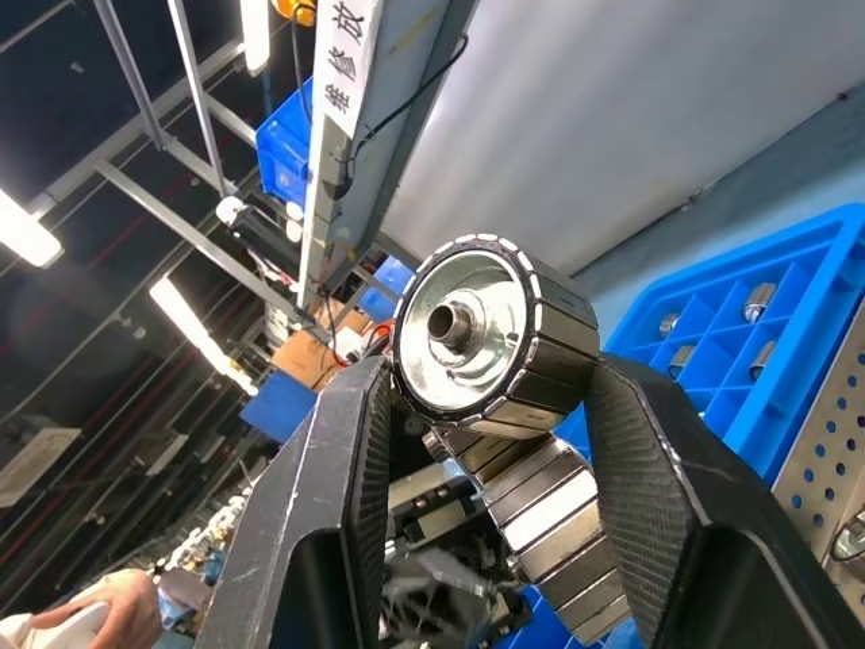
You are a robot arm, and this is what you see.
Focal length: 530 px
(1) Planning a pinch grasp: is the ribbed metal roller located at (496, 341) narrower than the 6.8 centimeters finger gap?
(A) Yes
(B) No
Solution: (A)
